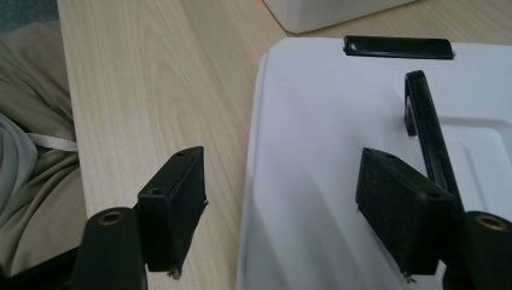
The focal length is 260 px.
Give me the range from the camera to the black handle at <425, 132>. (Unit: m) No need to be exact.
The black handle at <425, 132> sits about 0.10 metres away.
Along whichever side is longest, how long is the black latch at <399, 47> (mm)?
close to 68 millimetres
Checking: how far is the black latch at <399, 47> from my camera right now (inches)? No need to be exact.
7 inches.
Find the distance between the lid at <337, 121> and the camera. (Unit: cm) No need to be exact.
15 centimetres from the camera.
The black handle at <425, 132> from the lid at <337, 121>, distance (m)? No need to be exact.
They're about 0.05 metres apart.
